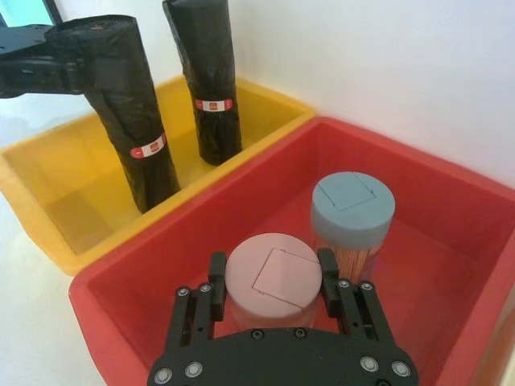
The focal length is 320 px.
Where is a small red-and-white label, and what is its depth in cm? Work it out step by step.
Location: (147, 150)
Endpoints: (132, 157), (166, 139)
Size in the image = √((166 - 132)² + (157 - 139)²) = 38 px
Real size ≈ 3.1 cm
Depth = focal length · real size / size in the image = 320 · 3.1 / 38 = 26.1 cm
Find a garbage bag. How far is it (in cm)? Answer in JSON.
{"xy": [199, 22], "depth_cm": 23.6}
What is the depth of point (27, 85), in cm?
18.1
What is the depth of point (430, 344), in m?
0.20
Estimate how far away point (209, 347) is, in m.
0.11
